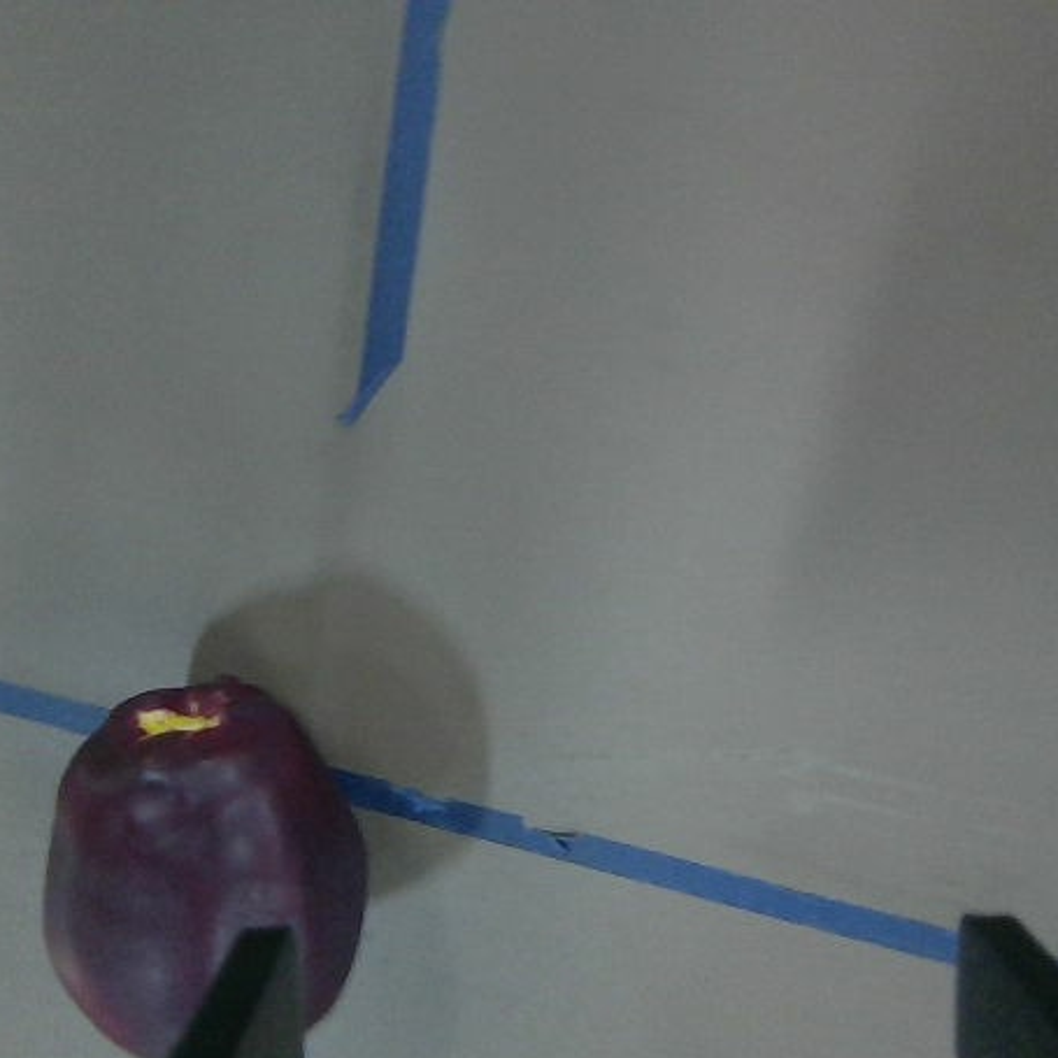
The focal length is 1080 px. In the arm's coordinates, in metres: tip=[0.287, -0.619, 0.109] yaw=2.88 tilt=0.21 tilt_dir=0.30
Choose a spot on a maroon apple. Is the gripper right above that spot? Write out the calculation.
Maroon apple: at (203, 826)
Going straight down, the gripper lands at: (672, 699)
Offset right in the image ≈ -0.106 m
Offset up in the image ≈ -0.021 m
Image right, in the arm's axes = (cos(yaw), sin(yaw)) = (cos(2.88), sin(2.88)) = (-0.966, 0.259)
Image up, in the arm's axes = (-sin(yaw), cos(yaw)) = (-0.259, -0.966)
Move = offset right × image right + offset up × image up = -0.106 × (-0.966, 0.259) + (-0.021) × (-0.259, -0.966) = (0.108, -0.007) m
Goal = tip + move = (0.287, -0.619) + (0.108, -0.007) = (0.395, -0.626) m
Distance to move = √(0.108² + (-0.007)²) = 0.108 m
Lined up (within 0.02 m)? 0.108 ≥ 0.02, so no
